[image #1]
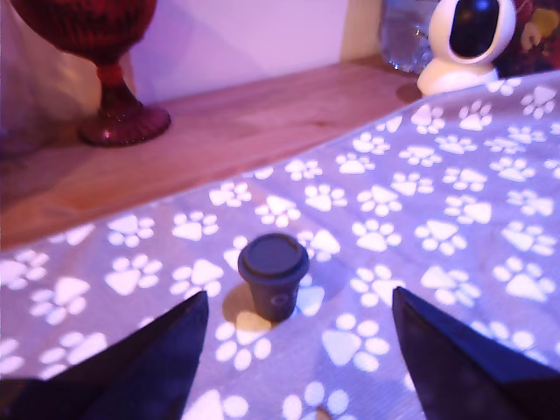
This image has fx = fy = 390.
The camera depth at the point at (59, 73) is 0.406 m.
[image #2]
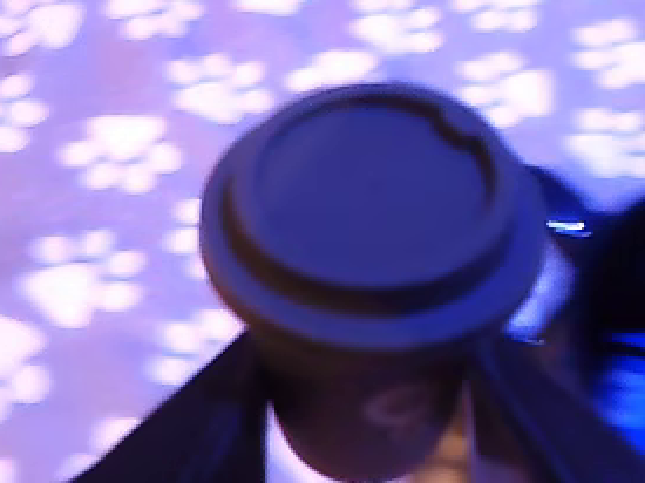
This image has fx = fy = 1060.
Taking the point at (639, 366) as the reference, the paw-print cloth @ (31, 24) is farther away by 0.077 m.
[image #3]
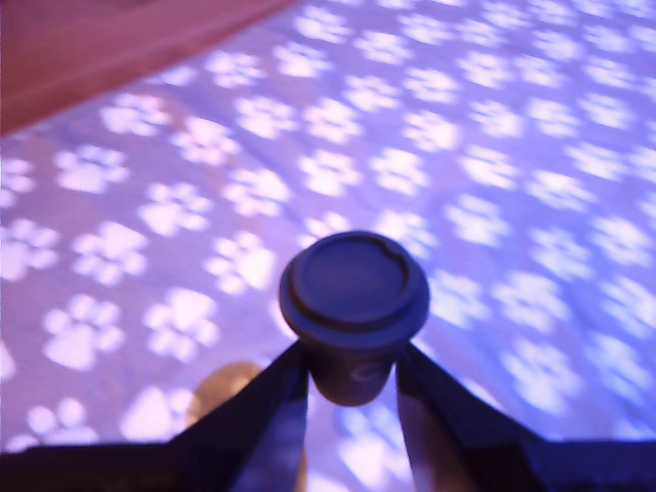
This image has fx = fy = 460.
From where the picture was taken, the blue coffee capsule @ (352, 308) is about 0.099 m away.
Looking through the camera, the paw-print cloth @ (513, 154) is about 0.288 m away.
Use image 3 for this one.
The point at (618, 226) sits 0.272 m from the camera.
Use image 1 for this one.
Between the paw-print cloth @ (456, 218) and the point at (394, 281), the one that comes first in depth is the point at (394, 281).
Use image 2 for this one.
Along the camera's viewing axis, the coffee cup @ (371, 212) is 0.106 m out.
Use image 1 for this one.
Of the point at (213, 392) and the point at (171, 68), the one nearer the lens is the point at (213, 392).
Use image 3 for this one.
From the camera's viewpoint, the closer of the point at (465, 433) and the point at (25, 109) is the point at (465, 433).
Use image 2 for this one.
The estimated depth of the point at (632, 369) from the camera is 0.282 m.
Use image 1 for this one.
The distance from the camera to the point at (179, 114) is 0.439 m.
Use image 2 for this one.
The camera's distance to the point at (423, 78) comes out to 0.368 m.
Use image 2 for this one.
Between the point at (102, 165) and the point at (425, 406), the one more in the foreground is the point at (425, 406).
